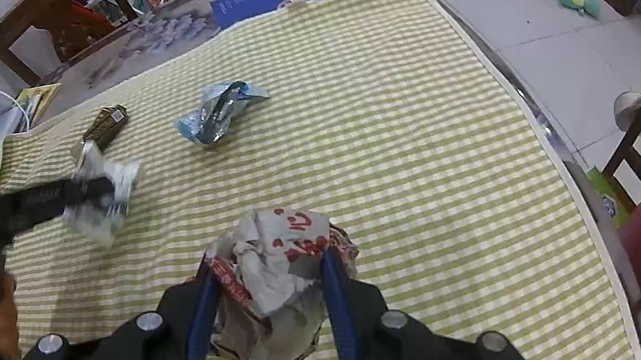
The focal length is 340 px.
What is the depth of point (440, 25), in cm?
30.7
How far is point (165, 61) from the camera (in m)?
0.454
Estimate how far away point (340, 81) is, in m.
0.308
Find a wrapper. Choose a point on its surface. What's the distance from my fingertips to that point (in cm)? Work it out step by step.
Where the fingertips would meet: pixel (275, 264), depth ~ 12.9 cm
Wrapper: pixel (220, 111), depth ~ 30.0 cm
Forward = object depth - fingertip depth = 30.0 - 12.9 = 17.1 cm
Right of the fingertips ~ -4.8 cm
Down from the fingertips ~ -8.9 cm
Total distance = sqrt(forward**2 + right**2 + down**2) = sqrt(17.1**2 + (-4.8)**2 + (-8.9)**2) = 19.9 cm
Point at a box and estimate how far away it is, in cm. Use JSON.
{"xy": [105, 124], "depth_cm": 37.2}
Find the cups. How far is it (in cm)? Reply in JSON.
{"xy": [119, 186], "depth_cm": 26.3}
